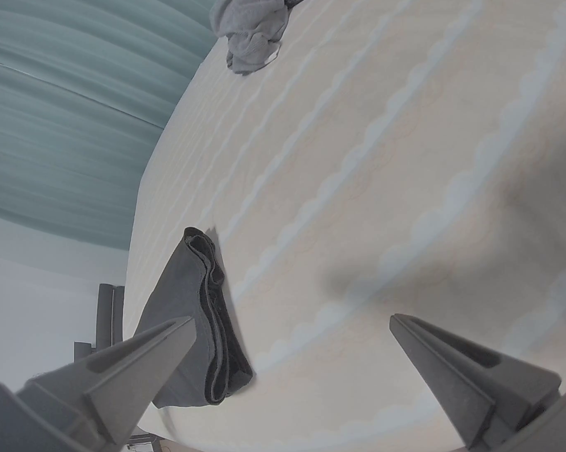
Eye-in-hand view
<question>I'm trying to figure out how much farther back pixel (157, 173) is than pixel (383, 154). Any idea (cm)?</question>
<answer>67.0</answer>
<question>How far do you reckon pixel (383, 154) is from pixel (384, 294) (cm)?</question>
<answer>9.2</answer>
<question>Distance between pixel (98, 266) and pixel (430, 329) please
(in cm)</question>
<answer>278.2</answer>
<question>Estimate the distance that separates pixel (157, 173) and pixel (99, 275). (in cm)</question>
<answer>193.0</answer>
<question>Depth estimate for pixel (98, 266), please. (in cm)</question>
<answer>189.0</answer>
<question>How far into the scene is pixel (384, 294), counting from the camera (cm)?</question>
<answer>11.6</answer>
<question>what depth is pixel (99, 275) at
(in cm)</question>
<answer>184.6</answer>
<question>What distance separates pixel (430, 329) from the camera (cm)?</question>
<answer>6.6</answer>
